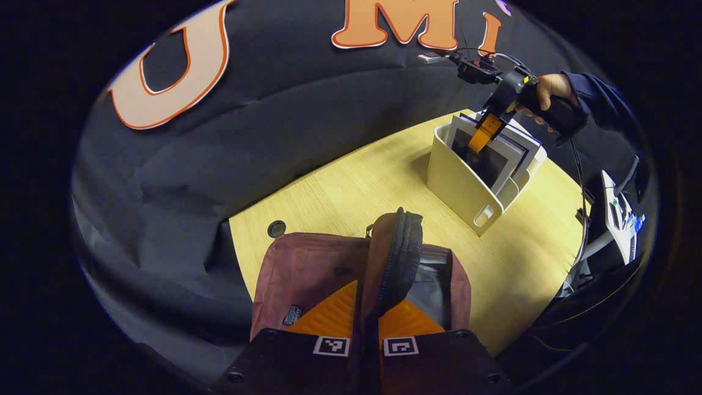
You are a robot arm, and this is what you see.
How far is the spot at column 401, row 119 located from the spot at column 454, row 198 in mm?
approximately 342 mm

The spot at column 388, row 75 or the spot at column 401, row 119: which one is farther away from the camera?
the spot at column 401, row 119

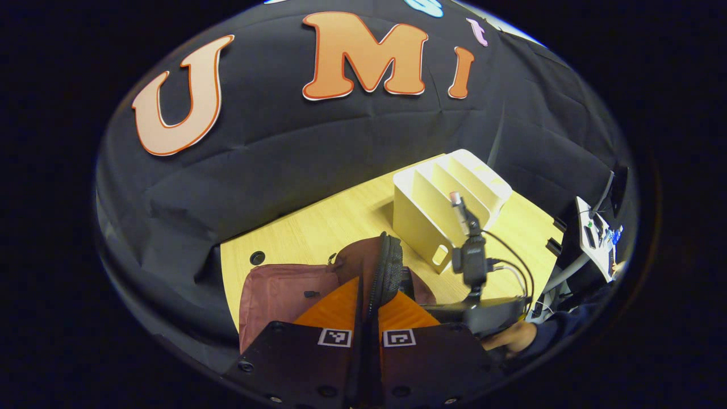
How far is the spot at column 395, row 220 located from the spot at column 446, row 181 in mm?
approximately 199 mm

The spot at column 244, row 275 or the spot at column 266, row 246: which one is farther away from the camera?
the spot at column 266, row 246

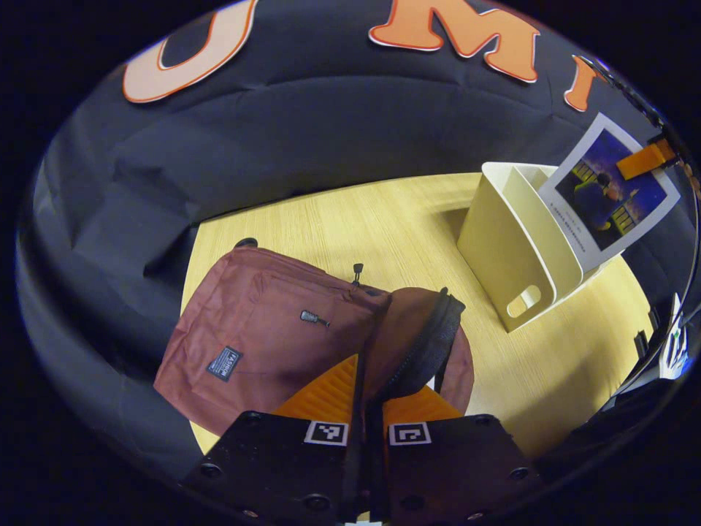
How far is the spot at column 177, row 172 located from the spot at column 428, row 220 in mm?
approximately 546 mm

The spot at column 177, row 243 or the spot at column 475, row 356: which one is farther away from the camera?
the spot at column 177, row 243

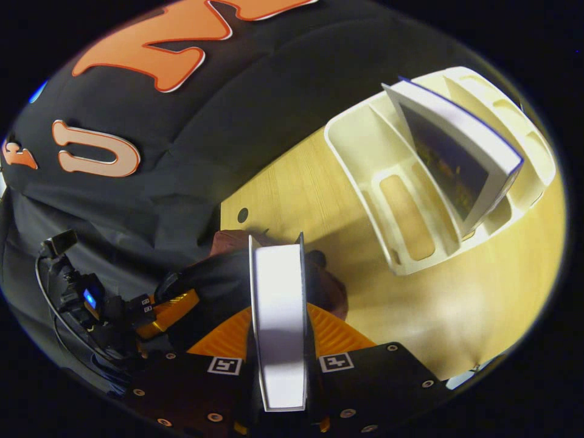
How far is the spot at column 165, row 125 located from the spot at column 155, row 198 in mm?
approximately 402 mm

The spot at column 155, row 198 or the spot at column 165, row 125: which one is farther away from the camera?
the spot at column 155, row 198

